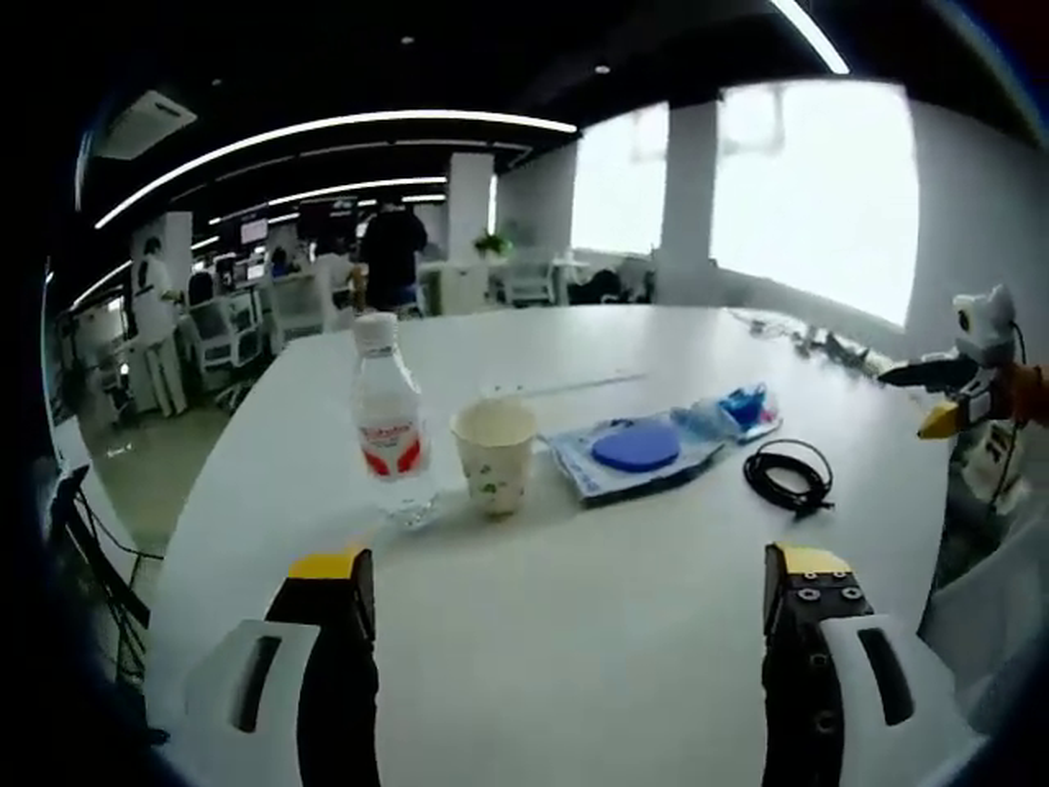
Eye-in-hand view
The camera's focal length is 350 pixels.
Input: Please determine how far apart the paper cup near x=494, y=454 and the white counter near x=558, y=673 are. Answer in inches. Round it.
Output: It comes to 6 inches.
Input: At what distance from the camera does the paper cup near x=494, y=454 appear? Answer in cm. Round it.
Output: That's 26 centimeters.
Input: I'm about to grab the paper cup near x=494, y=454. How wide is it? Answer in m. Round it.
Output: 0.06 meters wide.
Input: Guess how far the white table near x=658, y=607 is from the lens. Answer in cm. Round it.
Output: It's roughly 21 centimeters from the lens.
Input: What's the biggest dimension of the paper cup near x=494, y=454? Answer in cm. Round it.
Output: I'd say 10 centimeters.
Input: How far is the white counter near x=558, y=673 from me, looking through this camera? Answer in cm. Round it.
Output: Depth: 17 centimeters.
